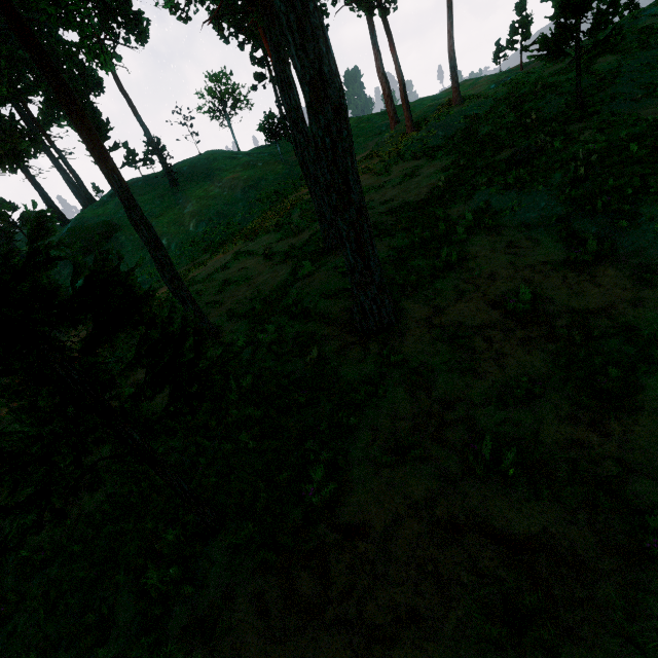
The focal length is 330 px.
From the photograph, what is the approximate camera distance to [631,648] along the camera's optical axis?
2.91m

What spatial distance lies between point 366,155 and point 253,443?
32.5 metres

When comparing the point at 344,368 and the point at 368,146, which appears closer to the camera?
the point at 344,368

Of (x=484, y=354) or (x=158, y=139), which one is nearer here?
(x=484, y=354)

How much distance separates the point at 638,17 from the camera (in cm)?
2275

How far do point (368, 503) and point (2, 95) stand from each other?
68.3 m

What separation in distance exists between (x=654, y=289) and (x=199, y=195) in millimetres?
43244

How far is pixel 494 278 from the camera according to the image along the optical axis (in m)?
8.38

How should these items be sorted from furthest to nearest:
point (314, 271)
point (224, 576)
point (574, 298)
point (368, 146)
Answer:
point (368, 146)
point (314, 271)
point (574, 298)
point (224, 576)

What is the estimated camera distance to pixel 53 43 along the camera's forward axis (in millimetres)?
48406

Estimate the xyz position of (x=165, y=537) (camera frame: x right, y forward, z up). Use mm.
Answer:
(-2767, 5551, -3513)

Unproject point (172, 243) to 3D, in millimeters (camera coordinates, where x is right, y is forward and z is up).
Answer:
(-16933, 35531, 9271)

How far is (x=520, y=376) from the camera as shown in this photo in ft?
18.7

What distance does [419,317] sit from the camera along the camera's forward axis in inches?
312

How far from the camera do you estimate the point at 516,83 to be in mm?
24547

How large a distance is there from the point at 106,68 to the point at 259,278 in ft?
32.5

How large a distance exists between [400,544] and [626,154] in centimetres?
1164

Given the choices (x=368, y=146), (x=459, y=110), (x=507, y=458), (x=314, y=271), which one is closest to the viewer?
(x=507, y=458)

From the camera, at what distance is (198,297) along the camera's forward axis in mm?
17203

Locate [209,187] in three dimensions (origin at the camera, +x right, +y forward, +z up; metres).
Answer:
(-15.17, 41.66, 17.90)

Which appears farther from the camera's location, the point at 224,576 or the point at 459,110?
the point at 459,110

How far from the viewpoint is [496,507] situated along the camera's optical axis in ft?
13.8

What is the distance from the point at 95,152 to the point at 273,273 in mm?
8687
